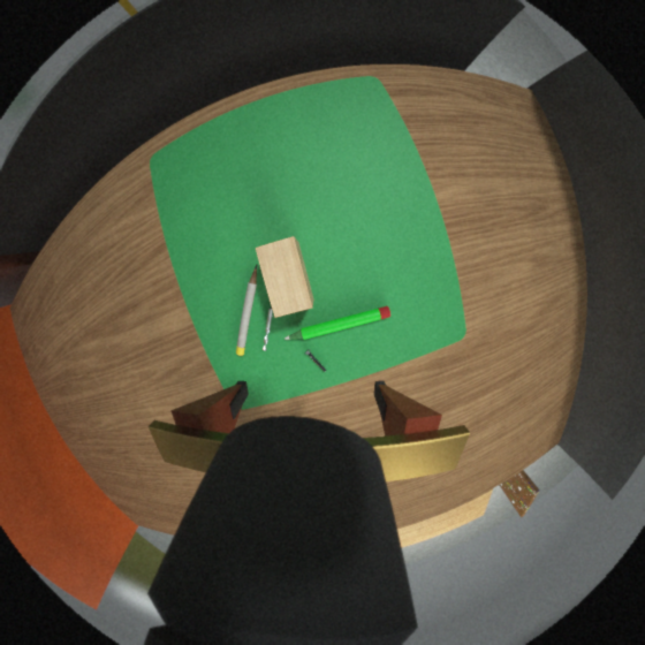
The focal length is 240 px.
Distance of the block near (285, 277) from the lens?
236mm.
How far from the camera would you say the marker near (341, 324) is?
294mm.
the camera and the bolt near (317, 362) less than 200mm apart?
No.
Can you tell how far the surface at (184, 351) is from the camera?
319mm.
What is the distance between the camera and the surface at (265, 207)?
271mm.
